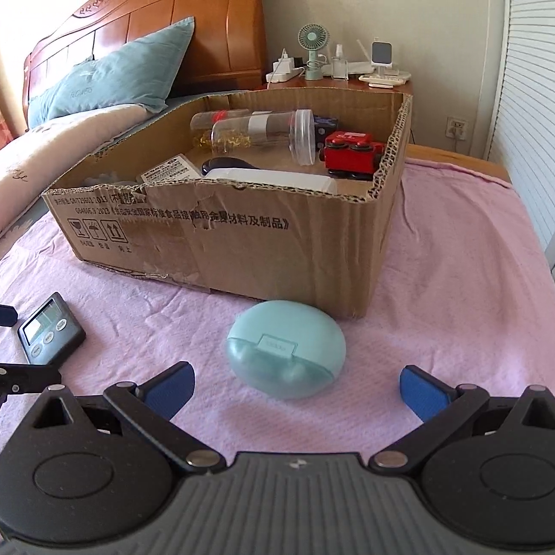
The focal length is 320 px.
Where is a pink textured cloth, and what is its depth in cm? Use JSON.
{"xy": [466, 305], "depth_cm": 17.7}
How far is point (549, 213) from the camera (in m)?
0.512
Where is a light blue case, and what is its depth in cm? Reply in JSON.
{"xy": [286, 349], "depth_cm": 14.4}
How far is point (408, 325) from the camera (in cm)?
17.2
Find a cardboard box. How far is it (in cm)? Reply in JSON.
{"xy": [260, 241], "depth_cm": 14.8}
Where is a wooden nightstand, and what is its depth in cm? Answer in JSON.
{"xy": [298, 81], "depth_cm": 88.0}
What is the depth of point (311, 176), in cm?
17.9
